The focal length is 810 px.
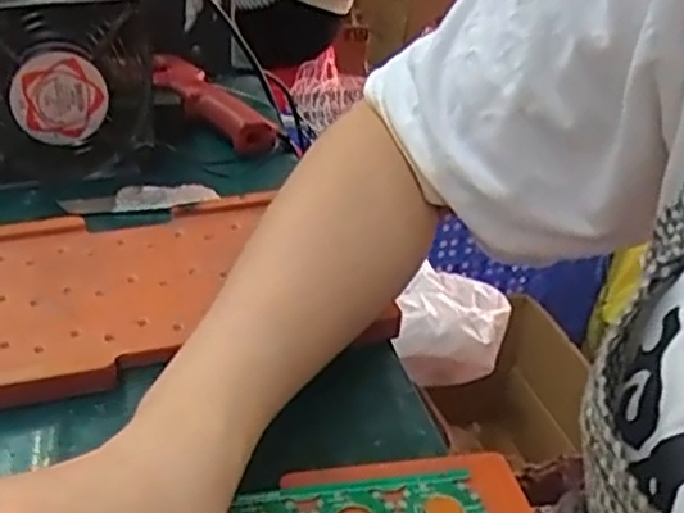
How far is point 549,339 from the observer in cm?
125.2

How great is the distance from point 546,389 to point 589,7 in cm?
103.3

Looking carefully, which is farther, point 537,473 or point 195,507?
point 537,473

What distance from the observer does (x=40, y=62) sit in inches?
19.08

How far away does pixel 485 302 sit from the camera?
96.3cm

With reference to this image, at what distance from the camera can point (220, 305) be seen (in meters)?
0.33

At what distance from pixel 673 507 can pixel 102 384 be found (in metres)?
0.25

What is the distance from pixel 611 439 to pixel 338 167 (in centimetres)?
19.1

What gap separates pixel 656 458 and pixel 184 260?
27.8 cm

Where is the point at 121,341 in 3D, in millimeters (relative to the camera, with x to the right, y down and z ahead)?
(-109, 42, 387)

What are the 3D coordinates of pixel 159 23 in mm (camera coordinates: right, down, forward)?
(-152, -193, 668)

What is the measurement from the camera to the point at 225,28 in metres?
0.69

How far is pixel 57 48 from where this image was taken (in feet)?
1.61

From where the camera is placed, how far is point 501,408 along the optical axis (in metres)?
1.36

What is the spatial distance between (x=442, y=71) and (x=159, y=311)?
0.597ft

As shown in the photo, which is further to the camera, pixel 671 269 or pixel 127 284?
pixel 127 284

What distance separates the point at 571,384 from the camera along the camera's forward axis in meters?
1.23

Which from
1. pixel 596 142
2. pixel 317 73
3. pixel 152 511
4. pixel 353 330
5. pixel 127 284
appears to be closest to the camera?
pixel 152 511

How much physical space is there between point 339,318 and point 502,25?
13.4 cm

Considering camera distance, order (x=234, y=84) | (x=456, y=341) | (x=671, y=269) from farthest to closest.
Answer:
(x=456, y=341) → (x=234, y=84) → (x=671, y=269)

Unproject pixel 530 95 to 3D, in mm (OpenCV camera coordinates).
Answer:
(70, -60, 319)

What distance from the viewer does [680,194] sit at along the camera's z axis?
0.28 m

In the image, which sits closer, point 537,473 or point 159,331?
point 159,331
